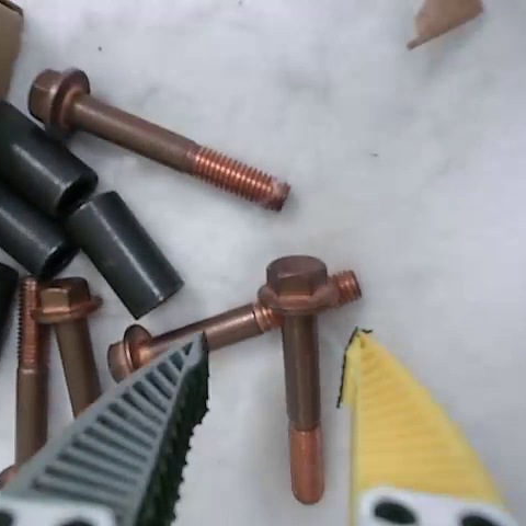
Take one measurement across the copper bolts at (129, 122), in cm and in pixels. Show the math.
Actual span ≈ 7.7 cm
Endpoints: (30, 86), (279, 178)
Span in pixels = sqrt((279 - 30)^2 + (178 - 86)^2) = 265 px
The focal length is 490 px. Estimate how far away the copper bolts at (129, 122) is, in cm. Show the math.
Distance from the camera = focal length * actual span / span in pixels = 490 * 7.7 / 265 = 14.2 cm
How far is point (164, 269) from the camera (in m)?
0.149
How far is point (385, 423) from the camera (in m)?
0.097
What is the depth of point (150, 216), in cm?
16.3
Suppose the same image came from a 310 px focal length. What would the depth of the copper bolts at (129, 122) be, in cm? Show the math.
Distance from the camera = focal length * actual span / span in pixels = 310 * 7.7 / 265 = 9.0 cm
